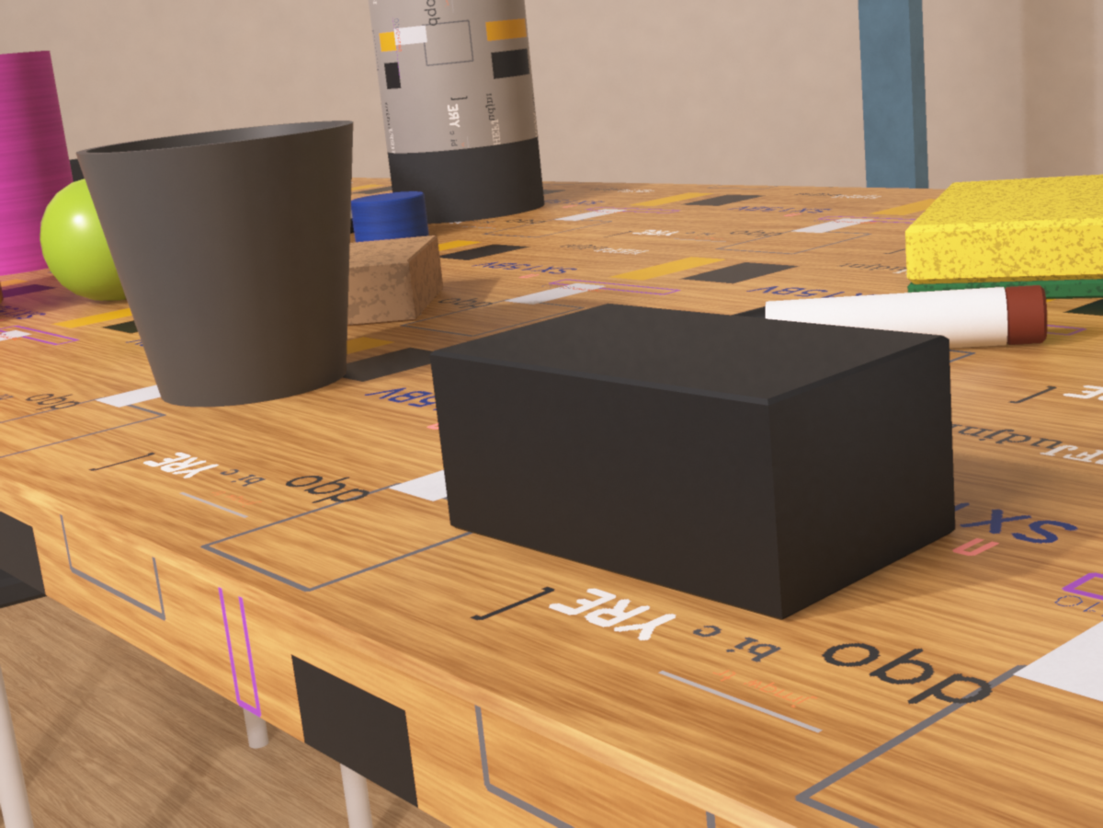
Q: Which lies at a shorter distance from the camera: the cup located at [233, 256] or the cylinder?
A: cup
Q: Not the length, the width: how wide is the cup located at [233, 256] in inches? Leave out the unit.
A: 2.7
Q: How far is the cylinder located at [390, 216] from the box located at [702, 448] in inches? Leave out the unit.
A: 21.0
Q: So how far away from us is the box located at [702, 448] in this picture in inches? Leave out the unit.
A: 10.0
